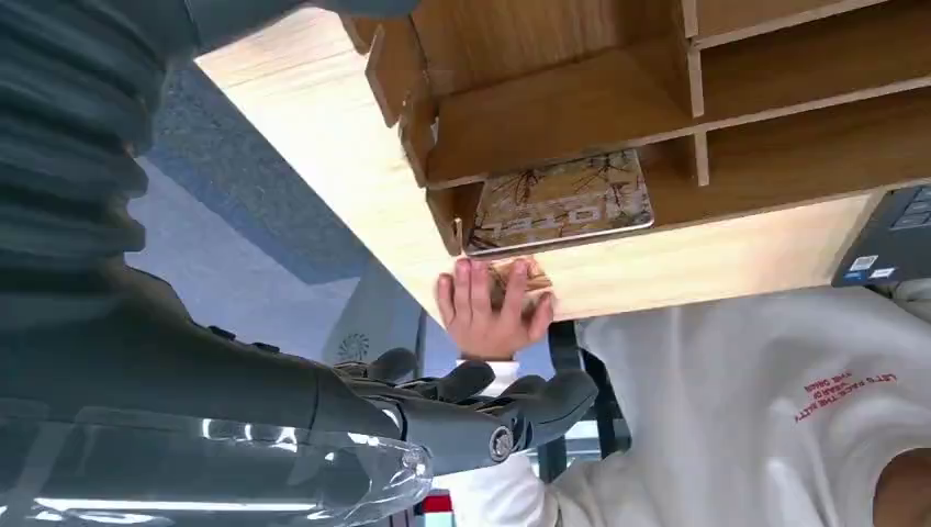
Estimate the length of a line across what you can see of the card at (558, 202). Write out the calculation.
Physical size ≈ 5.5 cm
Endpoints: (474, 218), (646, 186)
Size in pixels = sqrt((646 - 474)^2 + (218 - 186)^2) = 175 px
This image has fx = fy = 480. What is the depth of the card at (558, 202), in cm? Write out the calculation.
Depth = focal length * physical size / size in pixels = 480 * 5.5 / 175 = 15.1 cm
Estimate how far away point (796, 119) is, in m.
0.18
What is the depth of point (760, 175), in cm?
17.5
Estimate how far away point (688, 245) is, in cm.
43.5
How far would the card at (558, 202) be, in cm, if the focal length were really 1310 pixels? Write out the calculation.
Depth = focal length * physical size / size in pixels = 1310 * 5.5 / 175 = 41.2 cm
